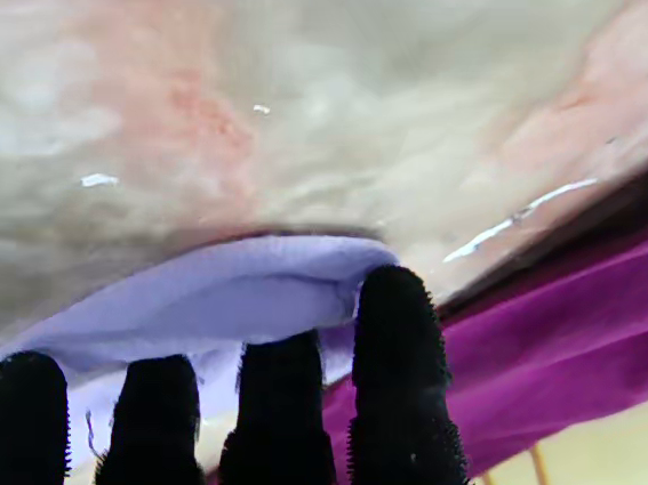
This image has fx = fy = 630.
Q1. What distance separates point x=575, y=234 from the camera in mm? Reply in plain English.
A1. The scene depth at point x=575, y=234 is 192 mm.

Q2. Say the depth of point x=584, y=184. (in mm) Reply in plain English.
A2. Seen from the camera, point x=584, y=184 lies at a depth of 166 mm.

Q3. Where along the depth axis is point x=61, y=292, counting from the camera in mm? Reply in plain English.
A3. Along the camera's viewing axis, point x=61, y=292 is 118 mm out.

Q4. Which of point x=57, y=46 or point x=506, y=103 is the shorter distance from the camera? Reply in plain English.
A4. Out of point x=57, y=46 and point x=506, y=103, closest to the camera is point x=57, y=46.

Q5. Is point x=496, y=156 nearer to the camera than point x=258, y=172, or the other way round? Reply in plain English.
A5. Of point x=258, y=172 and point x=496, y=156, the one in front from the camera's view is point x=258, y=172.

